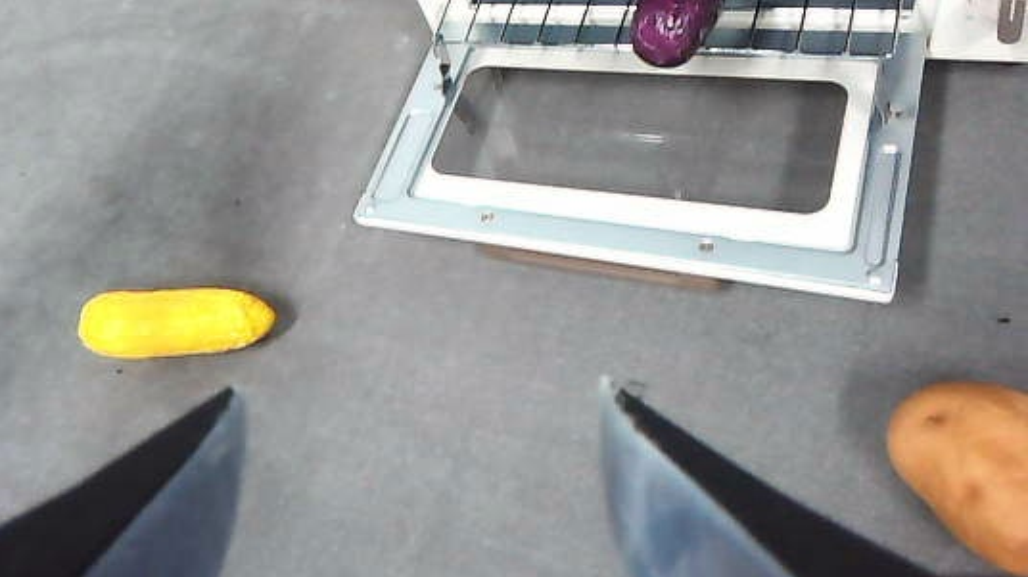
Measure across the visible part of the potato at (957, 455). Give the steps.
True size ~ 6.4 cm
Endpoints: (957, 382), (957, 539)
Size in pixels = 539 - 382 = 157 px
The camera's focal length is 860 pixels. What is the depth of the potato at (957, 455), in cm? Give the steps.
Distance = focal length * true size / size in pixels = 860 * 6.4 / 157 = 35.1 cm
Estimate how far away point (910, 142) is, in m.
0.448
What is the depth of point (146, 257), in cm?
61.0
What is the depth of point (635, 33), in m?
0.434
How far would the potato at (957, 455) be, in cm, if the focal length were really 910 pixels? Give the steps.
Distance = focal length * true size / size in pixels = 910 * 6.4 / 157 = 37.1 cm
